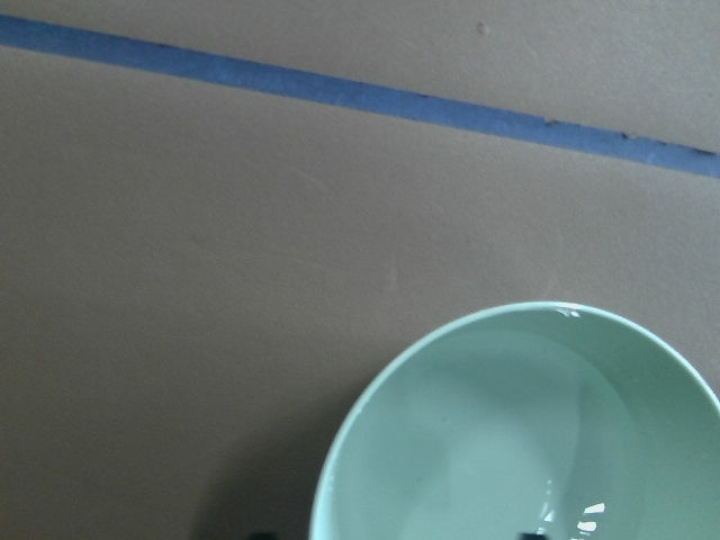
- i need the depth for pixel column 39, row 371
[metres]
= 0.162
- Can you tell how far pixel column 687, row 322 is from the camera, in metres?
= 0.191
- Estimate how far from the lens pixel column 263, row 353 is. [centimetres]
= 17.1
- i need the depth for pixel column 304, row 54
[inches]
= 7.0
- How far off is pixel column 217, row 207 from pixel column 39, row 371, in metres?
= 0.075
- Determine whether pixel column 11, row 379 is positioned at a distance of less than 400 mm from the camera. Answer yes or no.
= yes
